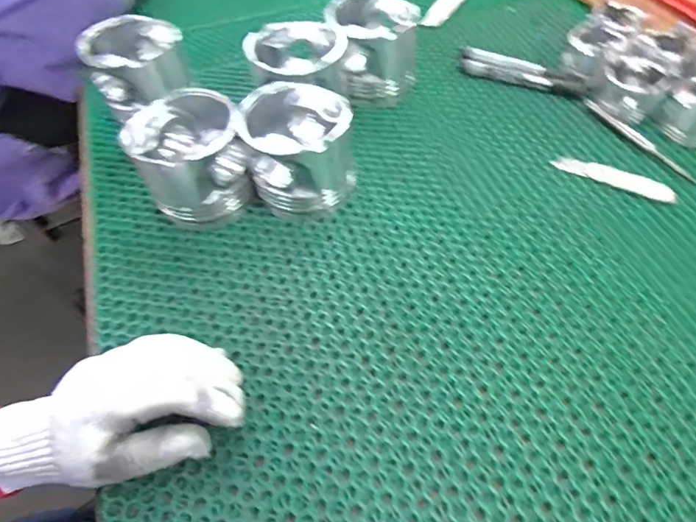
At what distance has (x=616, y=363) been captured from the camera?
1.119 feet

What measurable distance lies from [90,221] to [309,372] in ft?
0.894

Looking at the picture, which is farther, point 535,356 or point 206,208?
point 206,208

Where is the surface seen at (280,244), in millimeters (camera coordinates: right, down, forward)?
(-61, -15, 430)

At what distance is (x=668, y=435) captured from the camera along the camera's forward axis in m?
0.309

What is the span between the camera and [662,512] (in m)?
0.284

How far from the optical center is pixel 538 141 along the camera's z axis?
0.484 meters

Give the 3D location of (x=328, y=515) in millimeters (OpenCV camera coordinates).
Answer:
(-12, 163, 300)

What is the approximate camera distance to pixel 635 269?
38.7 cm

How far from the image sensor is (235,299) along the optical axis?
0.400m

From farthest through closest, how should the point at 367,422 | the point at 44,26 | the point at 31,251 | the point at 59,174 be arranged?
the point at 31,251
the point at 59,174
the point at 44,26
the point at 367,422

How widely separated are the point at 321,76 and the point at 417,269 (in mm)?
210

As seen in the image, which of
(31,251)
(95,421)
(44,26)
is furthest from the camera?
(31,251)

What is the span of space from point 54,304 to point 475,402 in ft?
4.549

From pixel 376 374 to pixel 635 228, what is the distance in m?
0.276

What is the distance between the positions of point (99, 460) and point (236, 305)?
0.481ft

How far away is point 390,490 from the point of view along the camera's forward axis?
30.5cm

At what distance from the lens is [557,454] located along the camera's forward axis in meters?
0.309

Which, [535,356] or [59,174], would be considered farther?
[59,174]

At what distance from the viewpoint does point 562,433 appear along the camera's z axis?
1.039ft

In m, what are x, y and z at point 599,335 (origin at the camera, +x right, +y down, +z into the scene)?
(0.199, 0.059, 0.355)

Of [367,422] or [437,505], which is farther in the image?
[367,422]
